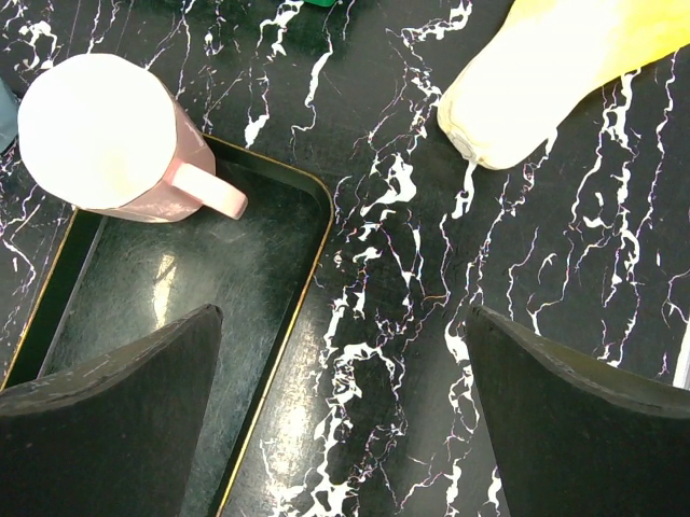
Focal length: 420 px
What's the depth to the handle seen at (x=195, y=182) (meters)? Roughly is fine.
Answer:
0.23
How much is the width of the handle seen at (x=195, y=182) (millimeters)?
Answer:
16
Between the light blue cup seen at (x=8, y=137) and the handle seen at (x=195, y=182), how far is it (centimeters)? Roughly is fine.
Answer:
22
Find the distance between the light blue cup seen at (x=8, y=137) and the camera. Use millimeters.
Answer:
330
